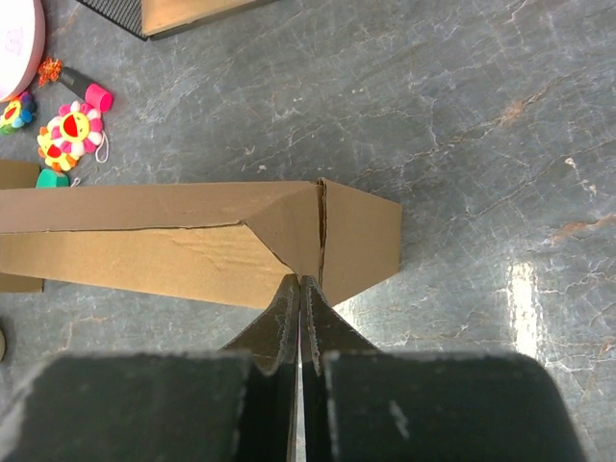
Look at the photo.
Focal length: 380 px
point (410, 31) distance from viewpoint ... 32 centimetres
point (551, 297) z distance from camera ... 28 centimetres
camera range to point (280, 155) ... 38 centimetres
